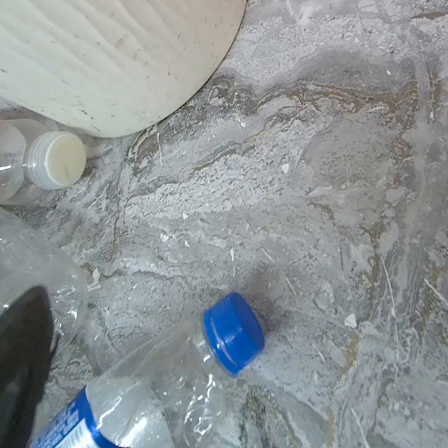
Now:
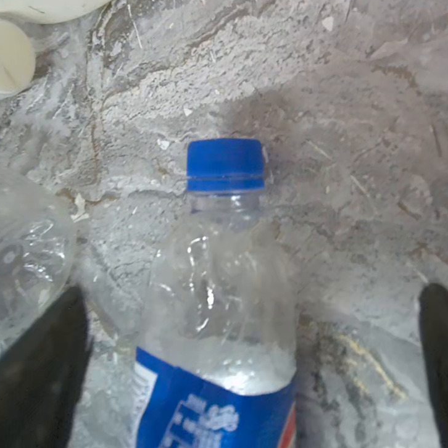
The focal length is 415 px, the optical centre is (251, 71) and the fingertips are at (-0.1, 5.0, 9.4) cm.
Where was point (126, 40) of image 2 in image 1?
[151, 158]
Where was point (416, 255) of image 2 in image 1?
[319, 339]
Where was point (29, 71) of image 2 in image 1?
[80, 171]
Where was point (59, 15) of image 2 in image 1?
[109, 133]
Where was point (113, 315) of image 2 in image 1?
[104, 368]
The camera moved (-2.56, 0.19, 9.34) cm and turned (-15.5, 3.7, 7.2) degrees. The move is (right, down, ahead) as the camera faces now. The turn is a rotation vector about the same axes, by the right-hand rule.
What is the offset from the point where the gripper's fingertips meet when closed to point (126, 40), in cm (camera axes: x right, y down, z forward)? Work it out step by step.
Match in image 1: (151, 158)
Lens distortion: small, but non-square pixels can throw off triangulation
Estimated depth ≈ 22.4 cm
Right of the camera = (x − centre x) × depth / focal length = (126 − 251) × 22.4 / 415 = -6.7 cm
Down from the camera = (y − centre y) × depth / focal length = (40 − 71) × 22.4 / 415 = -1.7 cm
From the fingertips = (right, down, depth) − fingertips = (-6.7, -1.7, 22.4) − (-0.1, 5.0, 9.4) = (-6.6, -6.7, 13.0) cm
Between the fingers? no
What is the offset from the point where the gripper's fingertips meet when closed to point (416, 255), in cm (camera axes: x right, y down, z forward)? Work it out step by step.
Match in image 1: (319, 339)
Lens distortion: small
Without the rotation = (319, 339) rotated by (15.5, -3.7, -7.2) degrees = (308, 192)
Parallax in x = 308 − 416 = -108 px
Pixels from centre = 308 − 251 = 57 px
Depth = (focal length × move right − pixels from centre × move ahead) / parallax = (415 × (-2.56) − 57 × 9.34) / (-108) = (-1062.4 − 532.38) / (-108) = -1594.78 / (-108) = 14.8 cm
Right of the camera ≈ 5.9 cm
Down from the camera ≈ 6.1 cm
From the fingertips = (right, down, depth) − fingertips = (5.9, 6.1, 14.8) − (-0.1, 5.0, 9.4) = (6.0, 1.1, 5.4) cm
Between the fingers? no
